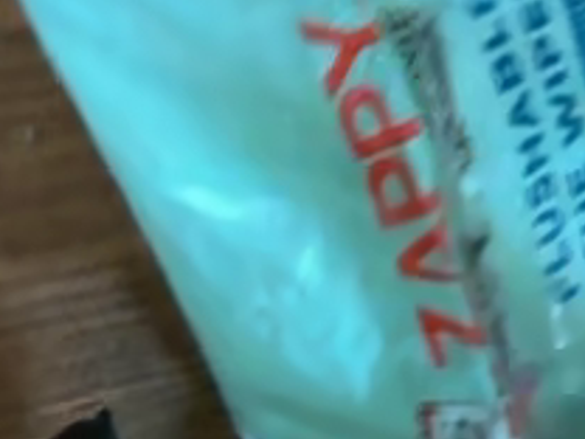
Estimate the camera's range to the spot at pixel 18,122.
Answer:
10 centimeters
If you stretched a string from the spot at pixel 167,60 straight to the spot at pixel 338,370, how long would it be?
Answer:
3 centimeters
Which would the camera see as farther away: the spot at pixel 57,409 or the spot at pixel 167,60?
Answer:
the spot at pixel 57,409
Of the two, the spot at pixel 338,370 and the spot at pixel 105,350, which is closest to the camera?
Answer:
the spot at pixel 338,370
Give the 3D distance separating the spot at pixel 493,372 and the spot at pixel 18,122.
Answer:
6 centimeters
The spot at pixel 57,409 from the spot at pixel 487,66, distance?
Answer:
6 centimeters
